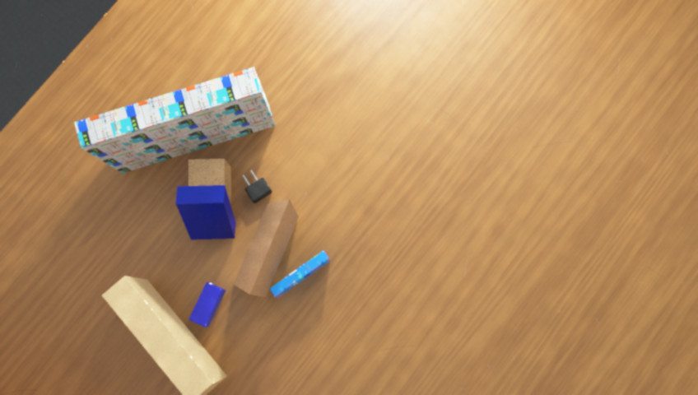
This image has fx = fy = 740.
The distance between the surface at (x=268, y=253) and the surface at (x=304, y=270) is 10.8 centimeters.
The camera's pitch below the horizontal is 81 deg.
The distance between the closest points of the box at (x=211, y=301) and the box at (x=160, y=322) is 1.3 centimeters.
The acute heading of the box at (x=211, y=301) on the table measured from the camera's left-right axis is 66 deg.
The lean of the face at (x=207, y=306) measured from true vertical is 89 deg.
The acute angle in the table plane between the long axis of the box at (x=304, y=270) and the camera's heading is 55 deg.
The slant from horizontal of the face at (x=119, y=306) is 0 deg.
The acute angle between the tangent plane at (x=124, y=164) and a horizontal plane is 90 deg.
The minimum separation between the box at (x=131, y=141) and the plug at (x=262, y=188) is 5.3 centimeters.
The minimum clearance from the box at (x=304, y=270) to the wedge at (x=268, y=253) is 0.5 centimeters.
